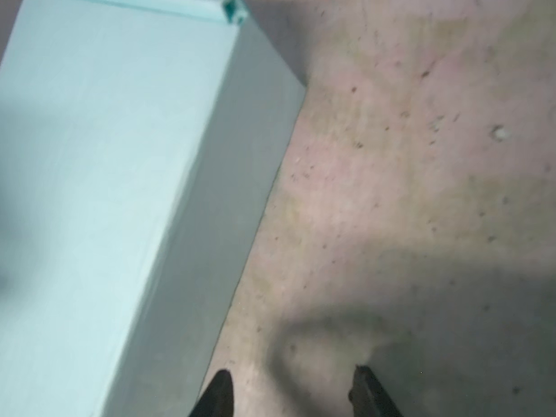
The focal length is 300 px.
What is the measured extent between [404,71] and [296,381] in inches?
4.17

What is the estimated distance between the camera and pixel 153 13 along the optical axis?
0.10m

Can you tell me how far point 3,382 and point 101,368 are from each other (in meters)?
0.04

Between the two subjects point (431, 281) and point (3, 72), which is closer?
point (431, 281)

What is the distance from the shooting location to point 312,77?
11.6cm

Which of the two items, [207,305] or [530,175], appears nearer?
[530,175]

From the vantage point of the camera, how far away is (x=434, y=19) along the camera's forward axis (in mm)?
101

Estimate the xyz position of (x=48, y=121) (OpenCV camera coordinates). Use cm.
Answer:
(-8.0, -2.8, 11.0)

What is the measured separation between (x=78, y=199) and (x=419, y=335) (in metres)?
0.11

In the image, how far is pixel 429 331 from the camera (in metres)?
0.09

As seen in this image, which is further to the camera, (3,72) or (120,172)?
(3,72)

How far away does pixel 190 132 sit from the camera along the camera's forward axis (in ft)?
0.28

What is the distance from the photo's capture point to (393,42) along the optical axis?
0.10m

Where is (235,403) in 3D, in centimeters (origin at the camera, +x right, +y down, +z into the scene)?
(-1.5, 6.7, 11.3)

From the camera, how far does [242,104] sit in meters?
0.09

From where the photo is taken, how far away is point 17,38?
0.407 feet

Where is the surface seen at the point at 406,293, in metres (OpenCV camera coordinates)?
(0.041, 0.025, 0.095)

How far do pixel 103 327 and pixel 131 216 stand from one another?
0.098 feet

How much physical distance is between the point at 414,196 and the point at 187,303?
0.08m

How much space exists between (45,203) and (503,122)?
14.8cm

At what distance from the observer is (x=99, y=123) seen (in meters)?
0.10
